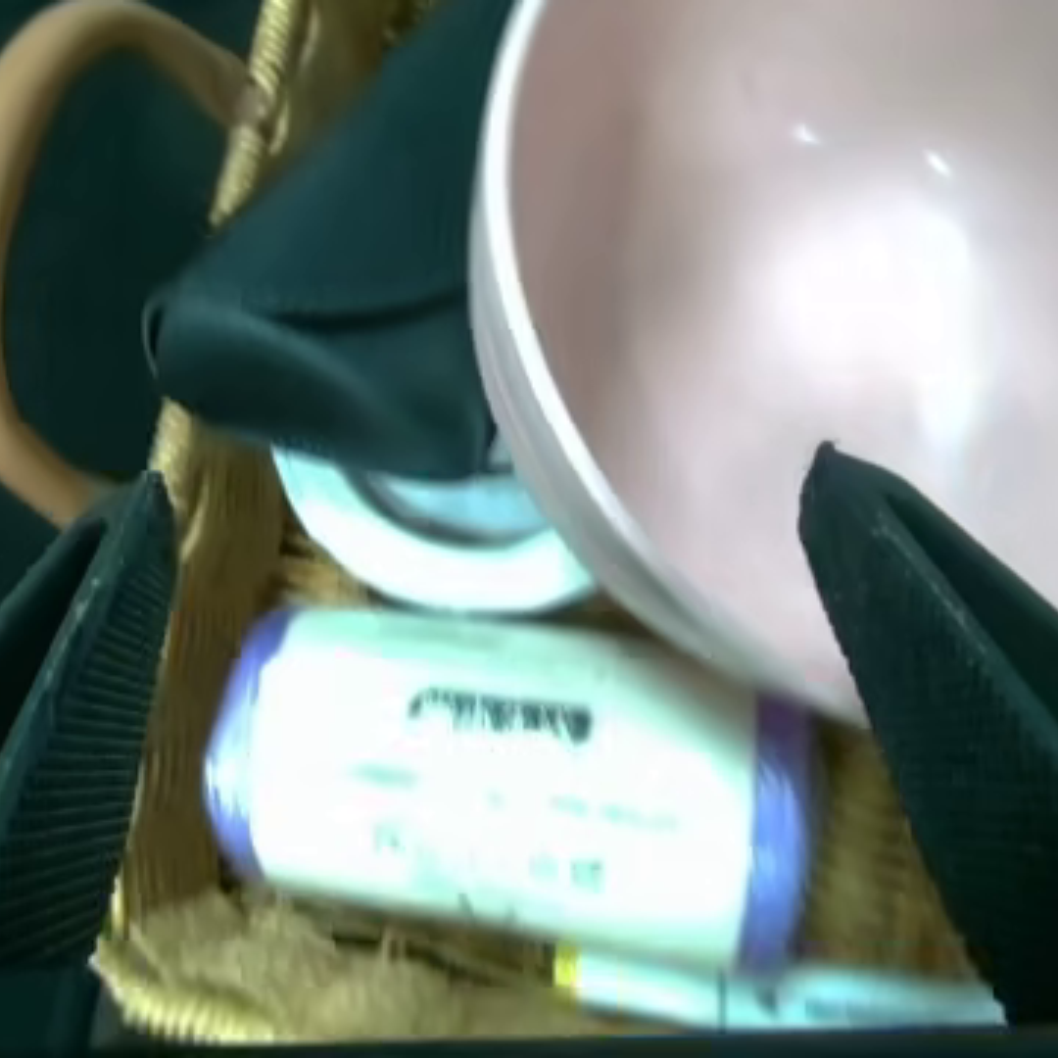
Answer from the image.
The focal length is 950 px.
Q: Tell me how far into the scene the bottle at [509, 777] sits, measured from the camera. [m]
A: Relative to the camera, the bottle at [509, 777] sits at a depth of 0.177 meters.
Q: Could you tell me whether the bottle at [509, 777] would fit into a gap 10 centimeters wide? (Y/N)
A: Y
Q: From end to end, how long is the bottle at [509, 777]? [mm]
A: The longest visible dimension of the bottle at [509, 777] is 113 millimeters.
